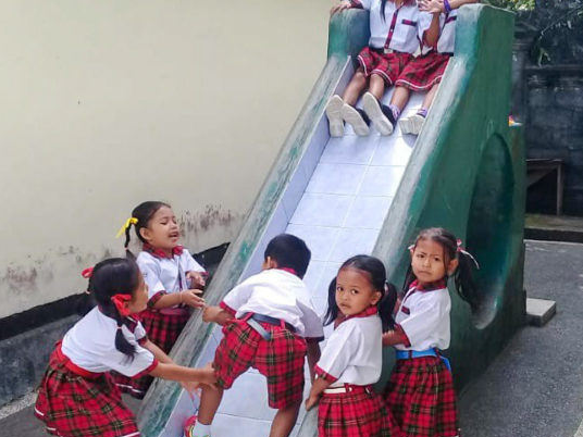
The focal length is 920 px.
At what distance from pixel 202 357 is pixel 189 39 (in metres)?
3.58

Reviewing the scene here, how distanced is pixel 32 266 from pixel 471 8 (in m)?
3.19

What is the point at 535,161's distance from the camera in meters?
11.3

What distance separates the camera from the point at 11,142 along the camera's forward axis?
18.8 feet

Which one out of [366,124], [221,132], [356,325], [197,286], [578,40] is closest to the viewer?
[356,325]

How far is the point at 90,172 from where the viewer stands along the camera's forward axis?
6393 mm

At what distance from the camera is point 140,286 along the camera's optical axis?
383 cm

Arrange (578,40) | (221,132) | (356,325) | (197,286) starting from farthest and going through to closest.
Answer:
(578,40) > (221,132) > (197,286) > (356,325)

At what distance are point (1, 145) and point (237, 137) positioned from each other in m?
2.75

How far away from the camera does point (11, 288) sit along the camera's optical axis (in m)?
5.81

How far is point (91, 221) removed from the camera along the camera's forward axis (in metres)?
6.42

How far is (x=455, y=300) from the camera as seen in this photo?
17.5 feet

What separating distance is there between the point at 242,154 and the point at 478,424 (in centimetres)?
366

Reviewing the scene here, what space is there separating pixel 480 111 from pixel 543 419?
1.88 metres

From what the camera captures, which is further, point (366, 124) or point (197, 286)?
point (366, 124)

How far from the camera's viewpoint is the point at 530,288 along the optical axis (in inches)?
333

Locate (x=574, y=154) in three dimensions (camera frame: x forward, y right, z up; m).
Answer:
(11.40, 3.53, 0.79)

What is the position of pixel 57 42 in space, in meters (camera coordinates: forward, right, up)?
(6.07, -1.53, 1.15)

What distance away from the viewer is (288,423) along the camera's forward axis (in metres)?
4.05

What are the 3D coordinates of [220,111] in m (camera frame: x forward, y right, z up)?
(7.83, -0.60, 0.91)

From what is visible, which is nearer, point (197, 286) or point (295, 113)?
point (197, 286)

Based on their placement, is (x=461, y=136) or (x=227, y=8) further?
(x=227, y=8)

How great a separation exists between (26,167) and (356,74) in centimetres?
217
